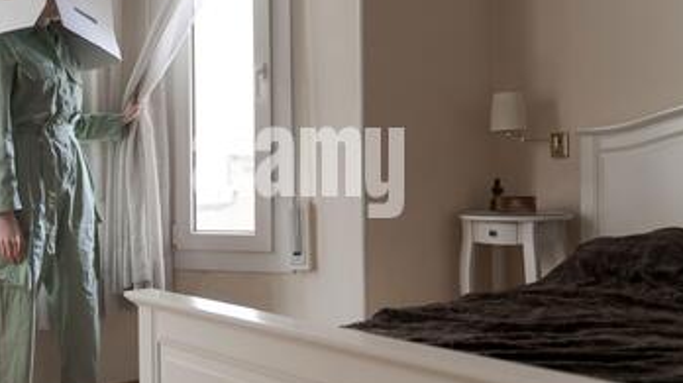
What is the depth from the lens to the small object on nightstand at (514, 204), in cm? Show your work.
Edge pixels: (493, 203), (536, 205)
Real size across the line of sight ≈ 17.4 cm
Apparent size = √((536 − 493)² + (205 − 203)²) = 43 px
Focal length ≈ 750 px
Distance from the camera = focal length × real size / apparent size = 750 × 17.4 / 43 = 303.5 cm
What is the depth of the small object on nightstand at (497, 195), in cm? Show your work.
Edge pixels: (500, 178), (492, 209)
Real size across the line of sight ≈ 13.7 cm
Apparent size = √((500 − 492)² + (209 − 178)²) = 32 px
Distance from the camera = focal length × real size / apparent size = 750 × 13.7 / 32 = 321.1 cm
